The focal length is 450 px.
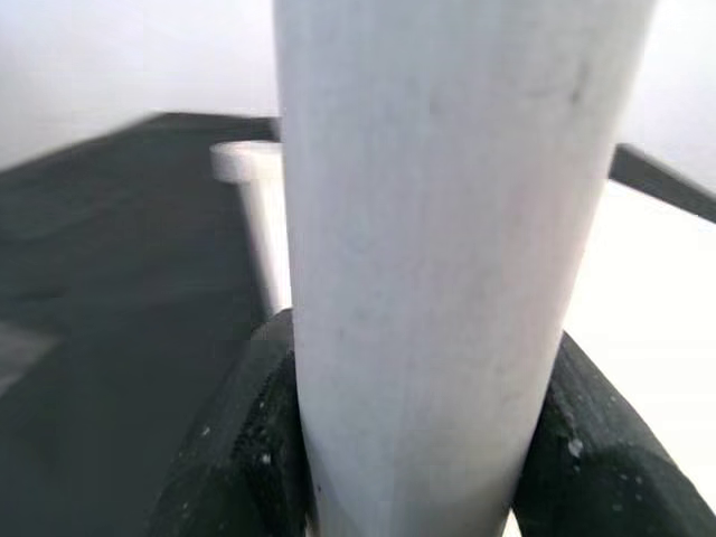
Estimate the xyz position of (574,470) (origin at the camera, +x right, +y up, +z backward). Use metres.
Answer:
(0.028, -0.027, -0.058)

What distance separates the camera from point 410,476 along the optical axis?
58 mm

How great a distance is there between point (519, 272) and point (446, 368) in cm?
1.4

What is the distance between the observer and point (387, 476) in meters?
0.058

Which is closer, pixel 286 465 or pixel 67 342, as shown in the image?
pixel 286 465

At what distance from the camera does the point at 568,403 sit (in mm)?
60

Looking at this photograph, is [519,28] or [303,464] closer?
[519,28]

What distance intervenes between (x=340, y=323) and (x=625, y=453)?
0.128ft

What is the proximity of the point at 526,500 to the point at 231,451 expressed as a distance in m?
0.043

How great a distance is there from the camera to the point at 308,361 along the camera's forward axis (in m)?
0.059

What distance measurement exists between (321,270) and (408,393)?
18 millimetres

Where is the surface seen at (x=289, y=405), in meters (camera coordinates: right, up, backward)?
(-0.010, -0.020, -0.064)

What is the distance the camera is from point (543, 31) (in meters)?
0.041

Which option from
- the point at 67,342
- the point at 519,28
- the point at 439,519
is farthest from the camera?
the point at 67,342

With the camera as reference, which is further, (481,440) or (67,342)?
(67,342)

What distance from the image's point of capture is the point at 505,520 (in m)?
0.070

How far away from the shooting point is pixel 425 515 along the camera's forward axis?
6.1cm

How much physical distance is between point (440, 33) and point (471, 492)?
0.184ft

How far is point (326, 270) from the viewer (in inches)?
2.09

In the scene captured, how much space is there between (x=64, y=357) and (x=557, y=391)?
0.245 meters

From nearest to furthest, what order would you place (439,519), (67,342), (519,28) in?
(519,28)
(439,519)
(67,342)

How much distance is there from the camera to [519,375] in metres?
0.054

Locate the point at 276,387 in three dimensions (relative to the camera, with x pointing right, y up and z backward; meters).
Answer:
(-0.012, -0.018, -0.064)
